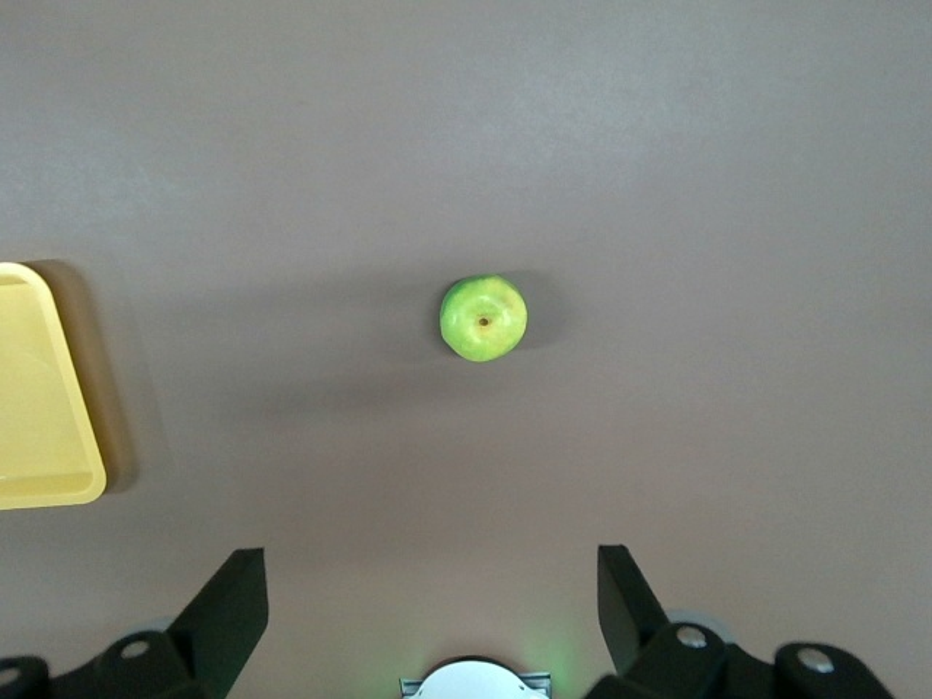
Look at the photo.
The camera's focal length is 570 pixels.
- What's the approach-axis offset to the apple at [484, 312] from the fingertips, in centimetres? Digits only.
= 34.4
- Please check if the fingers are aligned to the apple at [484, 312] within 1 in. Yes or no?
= No.
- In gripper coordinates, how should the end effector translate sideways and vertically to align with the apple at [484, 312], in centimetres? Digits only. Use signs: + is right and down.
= 2.7, -5.5
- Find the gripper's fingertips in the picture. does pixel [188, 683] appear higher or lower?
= Lower.
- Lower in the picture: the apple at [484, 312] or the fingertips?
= The fingertips.
